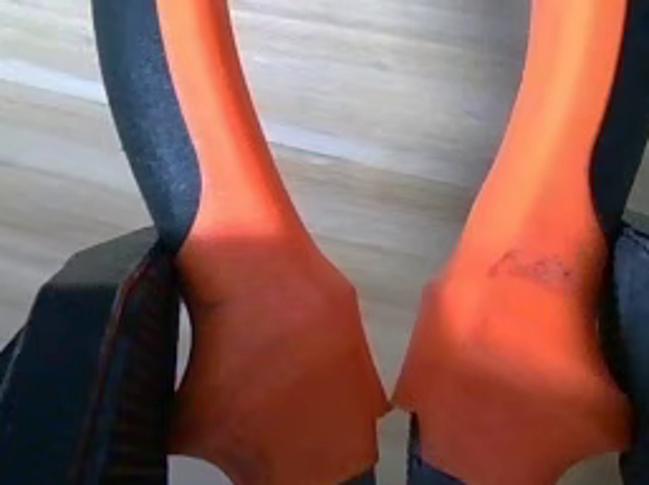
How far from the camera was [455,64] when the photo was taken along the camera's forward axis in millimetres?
145

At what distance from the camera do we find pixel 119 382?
70 millimetres

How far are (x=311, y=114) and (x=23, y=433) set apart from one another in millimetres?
90

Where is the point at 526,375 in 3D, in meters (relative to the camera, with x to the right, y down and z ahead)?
(0.016, 0.011, 0.082)

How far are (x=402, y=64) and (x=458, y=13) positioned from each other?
0.037 feet

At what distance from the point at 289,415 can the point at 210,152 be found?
0.076 feet

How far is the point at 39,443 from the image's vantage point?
65 mm

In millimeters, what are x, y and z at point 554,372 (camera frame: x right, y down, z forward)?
(18, 10, 82)

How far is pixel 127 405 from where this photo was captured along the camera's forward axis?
7.2 centimetres

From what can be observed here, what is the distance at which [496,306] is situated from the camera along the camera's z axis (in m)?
0.083

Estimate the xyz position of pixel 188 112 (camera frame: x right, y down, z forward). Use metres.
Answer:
(-0.012, -0.011, 0.085)

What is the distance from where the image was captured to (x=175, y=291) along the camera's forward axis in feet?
0.292

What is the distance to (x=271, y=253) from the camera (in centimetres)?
8.4

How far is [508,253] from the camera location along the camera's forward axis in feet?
0.275

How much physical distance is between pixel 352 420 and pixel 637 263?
27 mm

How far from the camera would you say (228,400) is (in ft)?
0.276

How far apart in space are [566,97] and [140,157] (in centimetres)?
3.7
